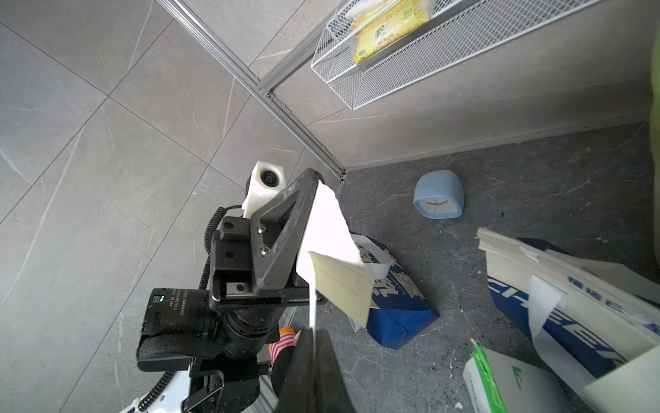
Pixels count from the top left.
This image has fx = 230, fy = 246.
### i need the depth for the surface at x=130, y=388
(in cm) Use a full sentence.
The range from the camera to the surface at x=130, y=388 is 56.7 centimeters.

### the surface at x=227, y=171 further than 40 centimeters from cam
Yes.

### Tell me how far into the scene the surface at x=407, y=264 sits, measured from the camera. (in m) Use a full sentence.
From where the picture was taken, the surface at x=407, y=264 is about 0.557 meters away.

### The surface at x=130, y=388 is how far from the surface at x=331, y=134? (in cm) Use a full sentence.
From the surface at x=331, y=134 to the surface at x=130, y=388 it is 87.1 centimeters.

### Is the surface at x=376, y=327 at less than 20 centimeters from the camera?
No.

